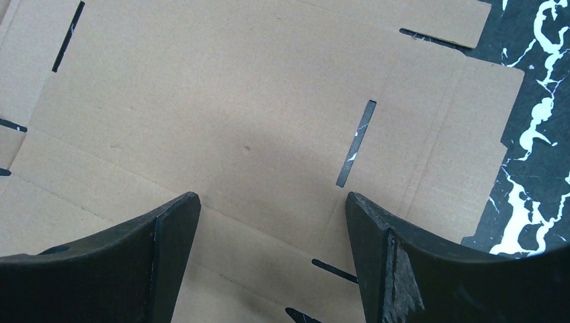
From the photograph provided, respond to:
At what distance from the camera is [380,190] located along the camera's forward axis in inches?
6.01

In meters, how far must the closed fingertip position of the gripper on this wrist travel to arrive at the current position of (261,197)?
0.013

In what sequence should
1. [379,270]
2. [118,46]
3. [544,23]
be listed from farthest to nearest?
[118,46]
[544,23]
[379,270]

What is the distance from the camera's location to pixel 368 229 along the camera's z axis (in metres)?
0.110

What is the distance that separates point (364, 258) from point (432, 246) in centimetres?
4.2

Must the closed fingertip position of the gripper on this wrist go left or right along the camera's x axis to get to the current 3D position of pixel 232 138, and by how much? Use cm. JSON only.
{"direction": "left", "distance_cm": 2.3}

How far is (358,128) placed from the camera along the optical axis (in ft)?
0.515

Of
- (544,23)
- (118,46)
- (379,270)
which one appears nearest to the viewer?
(379,270)

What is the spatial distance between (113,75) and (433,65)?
0.620 ft

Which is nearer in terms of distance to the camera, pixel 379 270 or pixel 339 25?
pixel 379 270

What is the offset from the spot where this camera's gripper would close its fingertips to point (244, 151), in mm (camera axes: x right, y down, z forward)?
(-15, -25, 16)

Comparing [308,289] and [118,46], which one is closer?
[308,289]

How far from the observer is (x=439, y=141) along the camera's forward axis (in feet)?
0.494

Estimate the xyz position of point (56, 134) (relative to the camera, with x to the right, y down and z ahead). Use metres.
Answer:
(-0.146, -0.019, 0.183)

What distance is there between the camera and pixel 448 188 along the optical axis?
14.8 cm

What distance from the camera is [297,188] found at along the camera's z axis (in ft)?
0.522

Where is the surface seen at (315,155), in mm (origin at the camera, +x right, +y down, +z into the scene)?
(16, -5, 159)

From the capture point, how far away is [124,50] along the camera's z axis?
0.182m

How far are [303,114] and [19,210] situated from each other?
188 mm

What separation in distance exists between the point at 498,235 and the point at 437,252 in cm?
10.0

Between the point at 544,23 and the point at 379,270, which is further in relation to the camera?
the point at 544,23

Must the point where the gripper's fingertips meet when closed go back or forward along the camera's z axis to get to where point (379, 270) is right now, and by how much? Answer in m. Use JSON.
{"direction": "back", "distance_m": 0.051}

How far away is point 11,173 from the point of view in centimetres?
18.6

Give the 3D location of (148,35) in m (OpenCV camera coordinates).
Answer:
(-0.086, -0.081, 0.180)

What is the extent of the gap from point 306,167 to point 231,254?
0.063 meters

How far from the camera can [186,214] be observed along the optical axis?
131mm

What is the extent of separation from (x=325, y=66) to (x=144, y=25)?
117mm
